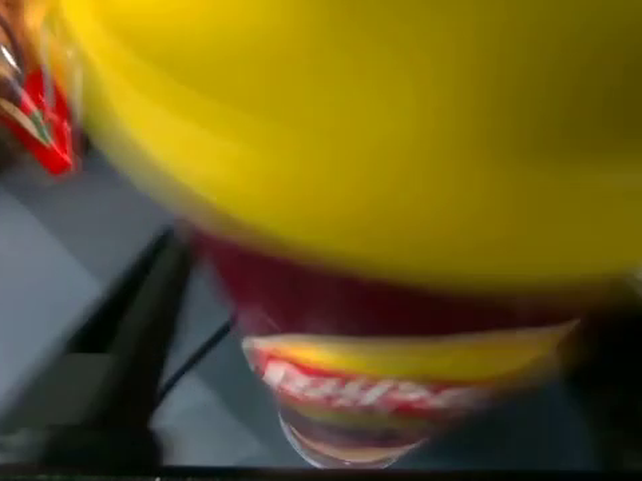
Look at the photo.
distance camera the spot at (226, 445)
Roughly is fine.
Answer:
0.20 m
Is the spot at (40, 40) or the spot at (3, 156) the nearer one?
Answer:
the spot at (40, 40)
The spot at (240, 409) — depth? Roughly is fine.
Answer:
0.21 m
